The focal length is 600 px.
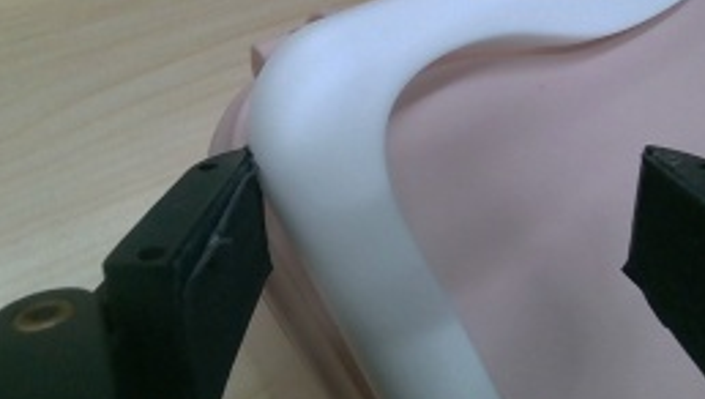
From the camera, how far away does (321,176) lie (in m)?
0.091

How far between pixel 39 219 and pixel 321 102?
0.186 meters

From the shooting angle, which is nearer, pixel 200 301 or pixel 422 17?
pixel 200 301

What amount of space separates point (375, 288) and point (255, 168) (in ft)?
0.086

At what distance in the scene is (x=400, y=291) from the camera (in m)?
0.094

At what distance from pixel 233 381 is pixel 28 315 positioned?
0.183 metres

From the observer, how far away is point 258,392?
0.244 meters

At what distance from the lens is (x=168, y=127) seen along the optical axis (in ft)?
0.852

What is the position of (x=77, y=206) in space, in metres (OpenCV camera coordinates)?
(-0.108, 0.002, 0.242)

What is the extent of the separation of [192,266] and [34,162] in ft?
0.660

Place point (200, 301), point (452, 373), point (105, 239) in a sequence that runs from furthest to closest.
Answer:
point (105, 239), point (452, 373), point (200, 301)

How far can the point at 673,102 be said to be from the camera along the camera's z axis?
16.5 centimetres

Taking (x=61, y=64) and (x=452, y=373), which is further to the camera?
(x=61, y=64)

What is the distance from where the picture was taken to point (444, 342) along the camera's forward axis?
0.309 feet

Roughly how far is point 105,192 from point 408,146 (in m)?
0.159

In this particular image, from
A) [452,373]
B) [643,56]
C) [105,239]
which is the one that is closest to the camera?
[452,373]

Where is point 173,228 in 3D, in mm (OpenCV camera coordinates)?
(-22, 3, 75)

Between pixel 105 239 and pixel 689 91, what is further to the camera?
pixel 105 239

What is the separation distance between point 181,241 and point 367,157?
0.034 m

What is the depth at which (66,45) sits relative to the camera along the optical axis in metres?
0.256

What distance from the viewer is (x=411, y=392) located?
3.68 inches

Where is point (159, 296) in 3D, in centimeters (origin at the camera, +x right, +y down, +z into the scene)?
(-2.1, 1.1, 6.9)

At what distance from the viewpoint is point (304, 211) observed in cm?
9.2
